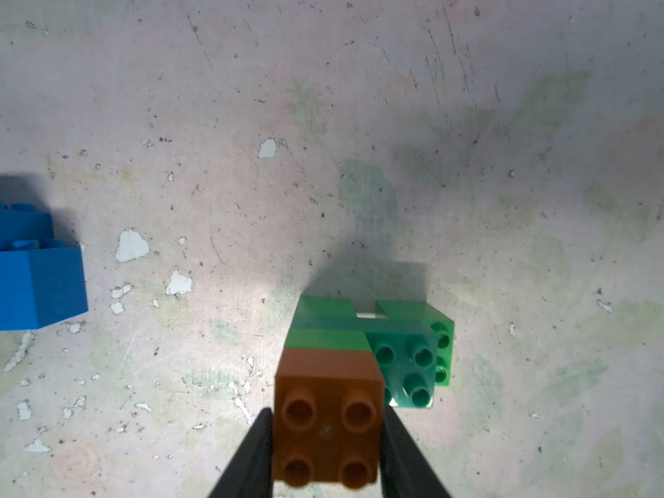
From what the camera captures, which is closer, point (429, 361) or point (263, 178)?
point (429, 361)

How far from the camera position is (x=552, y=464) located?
18.6 centimetres

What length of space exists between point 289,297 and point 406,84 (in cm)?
13.6

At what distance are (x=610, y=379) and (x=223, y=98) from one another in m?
0.289

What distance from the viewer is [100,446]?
17.4 cm

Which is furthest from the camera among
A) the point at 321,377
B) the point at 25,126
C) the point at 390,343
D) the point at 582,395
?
the point at 582,395

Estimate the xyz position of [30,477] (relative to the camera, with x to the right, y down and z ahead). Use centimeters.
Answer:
(-20.2, 14.2, 17.4)

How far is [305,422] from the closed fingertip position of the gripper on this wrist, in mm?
19

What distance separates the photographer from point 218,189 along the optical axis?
0.166m

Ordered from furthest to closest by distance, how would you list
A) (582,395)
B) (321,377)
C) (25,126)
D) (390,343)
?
(582,395)
(25,126)
(390,343)
(321,377)

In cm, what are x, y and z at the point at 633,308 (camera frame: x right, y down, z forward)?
(18.6, 3.4, 18.1)

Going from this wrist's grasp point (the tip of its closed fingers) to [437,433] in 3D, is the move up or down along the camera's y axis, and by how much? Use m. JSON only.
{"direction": "down", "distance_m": 0.058}

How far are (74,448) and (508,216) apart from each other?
0.309 m

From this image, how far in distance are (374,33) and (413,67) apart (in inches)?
1.12

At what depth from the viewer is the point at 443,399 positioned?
0.180 meters

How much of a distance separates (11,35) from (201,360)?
20.8 centimetres

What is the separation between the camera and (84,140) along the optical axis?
16.1 cm

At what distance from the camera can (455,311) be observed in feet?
0.579

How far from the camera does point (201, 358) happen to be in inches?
6.79

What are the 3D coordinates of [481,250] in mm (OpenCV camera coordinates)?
(90, 1, 175)

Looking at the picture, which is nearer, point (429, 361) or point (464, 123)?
point (429, 361)

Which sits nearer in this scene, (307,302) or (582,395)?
(307,302)

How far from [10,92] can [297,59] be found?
0.169 m

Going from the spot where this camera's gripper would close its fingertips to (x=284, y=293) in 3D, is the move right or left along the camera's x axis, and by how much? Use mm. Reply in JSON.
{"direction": "left", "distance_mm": 26}

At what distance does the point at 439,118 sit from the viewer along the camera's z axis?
0.168 metres

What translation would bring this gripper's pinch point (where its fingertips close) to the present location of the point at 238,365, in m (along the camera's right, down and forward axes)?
(-0.056, 0.016, 0.080)

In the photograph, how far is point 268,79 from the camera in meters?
0.163
